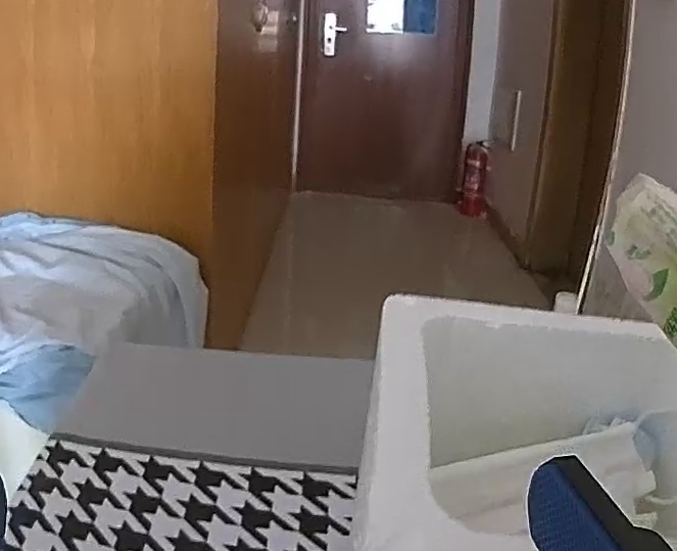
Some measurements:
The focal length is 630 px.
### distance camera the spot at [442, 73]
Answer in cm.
~369.9 centimetres.

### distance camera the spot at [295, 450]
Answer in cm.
~44.4 centimetres.

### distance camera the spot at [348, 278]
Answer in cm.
~271.7 centimetres.

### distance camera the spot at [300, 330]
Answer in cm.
~224.7 centimetres.

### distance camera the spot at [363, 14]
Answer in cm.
~356.9 centimetres.

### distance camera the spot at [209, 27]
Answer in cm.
~126.2 centimetres.

